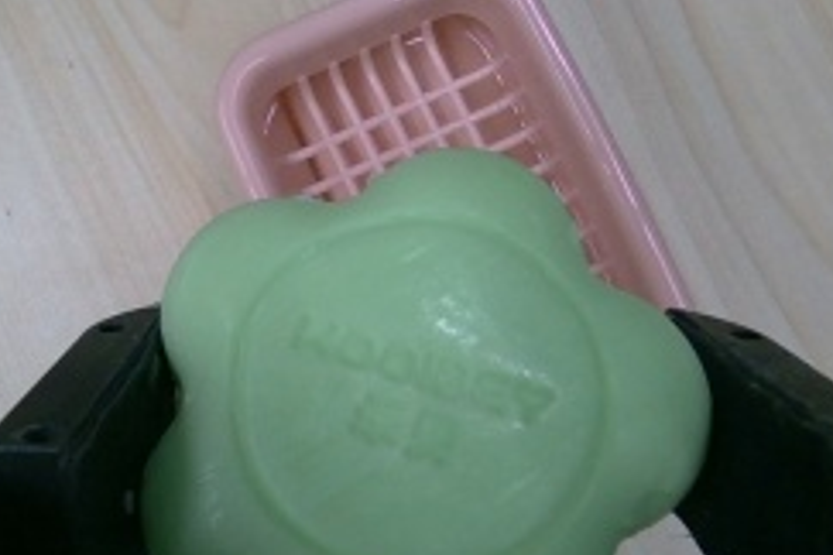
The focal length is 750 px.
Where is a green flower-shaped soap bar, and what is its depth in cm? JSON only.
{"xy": [437, 433], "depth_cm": 7.1}
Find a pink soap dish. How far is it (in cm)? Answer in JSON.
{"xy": [419, 66], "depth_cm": 19.4}
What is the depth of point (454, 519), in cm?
7.0
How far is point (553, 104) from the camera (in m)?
0.182
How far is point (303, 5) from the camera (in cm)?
21.3
